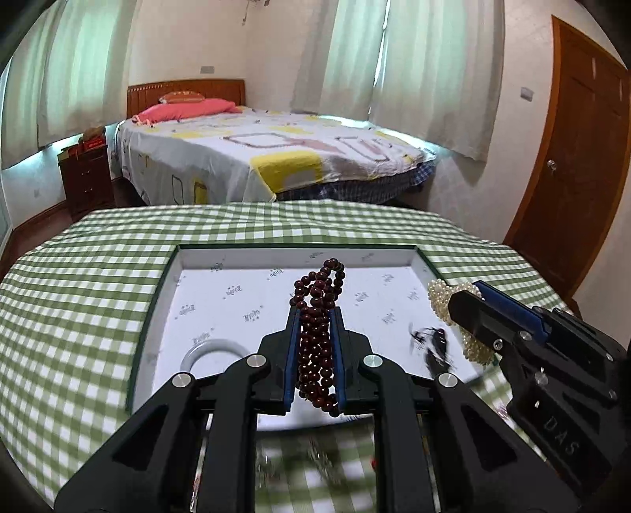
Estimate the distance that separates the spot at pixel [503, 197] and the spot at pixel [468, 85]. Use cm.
77.1

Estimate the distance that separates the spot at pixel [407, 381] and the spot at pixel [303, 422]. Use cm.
13.6

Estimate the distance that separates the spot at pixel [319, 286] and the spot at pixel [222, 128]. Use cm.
100.5

